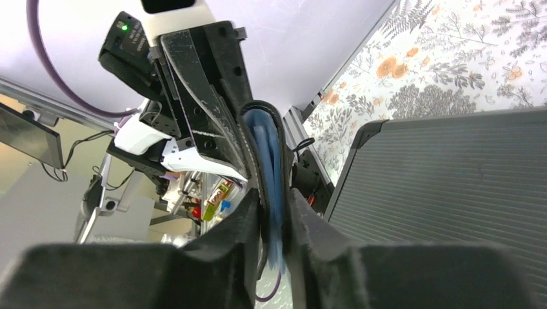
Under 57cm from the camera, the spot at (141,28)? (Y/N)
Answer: Y
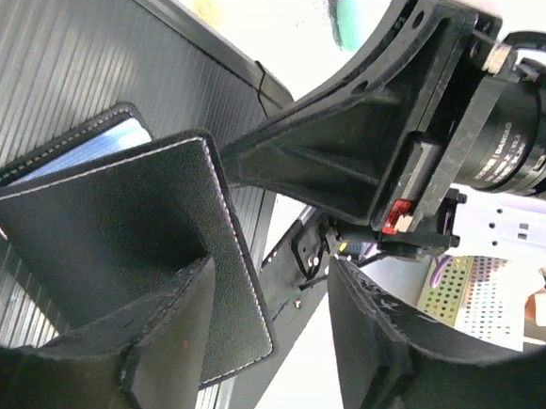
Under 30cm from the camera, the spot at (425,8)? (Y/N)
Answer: Y
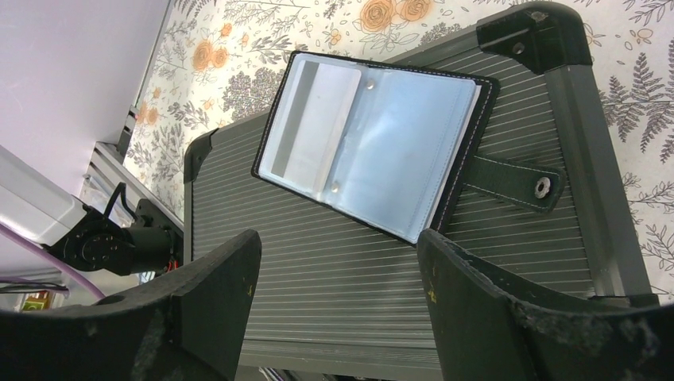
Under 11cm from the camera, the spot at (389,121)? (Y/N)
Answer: N
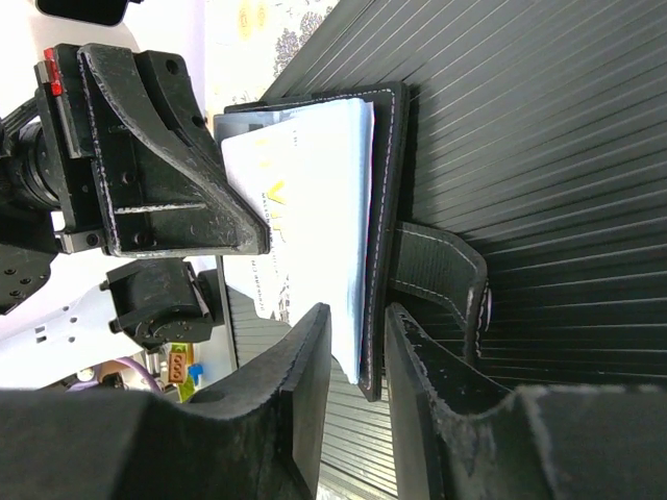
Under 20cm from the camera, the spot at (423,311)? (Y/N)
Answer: Y
